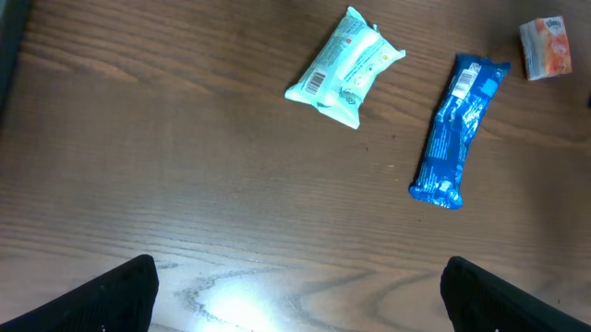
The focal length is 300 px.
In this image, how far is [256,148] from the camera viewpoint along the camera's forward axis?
0.327 meters

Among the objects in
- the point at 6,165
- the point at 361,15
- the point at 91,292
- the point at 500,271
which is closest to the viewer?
the point at 91,292

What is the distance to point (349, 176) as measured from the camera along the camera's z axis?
1.146 ft

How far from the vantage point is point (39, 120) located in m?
0.284

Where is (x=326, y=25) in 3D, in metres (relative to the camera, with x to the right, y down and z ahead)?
(0.033, -0.164, 0.345)

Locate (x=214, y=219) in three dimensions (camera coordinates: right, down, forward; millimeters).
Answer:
(-88, 56, 317)

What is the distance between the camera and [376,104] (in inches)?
14.06

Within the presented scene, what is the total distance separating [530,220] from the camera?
40.4 centimetres

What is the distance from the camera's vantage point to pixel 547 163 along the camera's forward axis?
1.348 feet

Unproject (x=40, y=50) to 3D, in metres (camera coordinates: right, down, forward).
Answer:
(-0.248, -0.112, 0.285)

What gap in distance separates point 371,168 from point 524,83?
25.4cm

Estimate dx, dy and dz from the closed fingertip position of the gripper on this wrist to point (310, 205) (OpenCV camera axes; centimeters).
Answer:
(1.5, 0.9, 24.4)

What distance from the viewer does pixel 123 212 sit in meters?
0.299

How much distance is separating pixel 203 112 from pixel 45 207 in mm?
174

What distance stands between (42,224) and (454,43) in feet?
1.650

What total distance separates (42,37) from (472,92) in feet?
1.500

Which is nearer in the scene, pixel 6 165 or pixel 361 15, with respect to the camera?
pixel 6 165

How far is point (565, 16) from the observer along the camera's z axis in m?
0.419

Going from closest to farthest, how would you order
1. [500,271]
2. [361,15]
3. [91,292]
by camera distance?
[91,292], [361,15], [500,271]

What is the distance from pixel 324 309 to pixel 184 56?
1.042 feet

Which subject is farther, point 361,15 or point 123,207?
point 361,15

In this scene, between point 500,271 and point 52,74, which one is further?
point 500,271

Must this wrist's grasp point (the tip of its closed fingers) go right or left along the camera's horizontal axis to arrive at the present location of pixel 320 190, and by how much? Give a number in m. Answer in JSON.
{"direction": "right", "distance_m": 0.027}

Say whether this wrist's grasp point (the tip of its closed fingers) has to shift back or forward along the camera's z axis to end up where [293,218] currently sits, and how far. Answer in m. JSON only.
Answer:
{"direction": "forward", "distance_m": 0.240}

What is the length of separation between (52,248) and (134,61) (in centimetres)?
20.0

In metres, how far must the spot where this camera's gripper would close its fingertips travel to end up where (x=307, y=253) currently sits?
0.252

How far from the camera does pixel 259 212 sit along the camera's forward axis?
32.7cm
